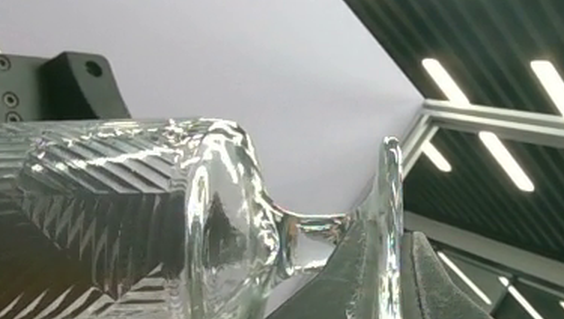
Given the spot at pixel (474, 69) and the spot at pixel (146, 149), the farther one from the lens is the spot at pixel (474, 69).
The picture puts the spot at pixel (468, 208) at a depth of 4.77 metres.
Comparing the spot at pixel (130, 48) and the spot at pixel (519, 88), the more distant object is the spot at pixel (519, 88).
Straight-line distance, the spot at pixel (54, 26) to the spot at pixel (474, 69): 2.69 metres.
Looking through the camera, the spot at pixel (54, 26) is about 0.73 metres away.
In this image, the depth of the spot at pixel (539, 0) is roughly 2.46 metres.
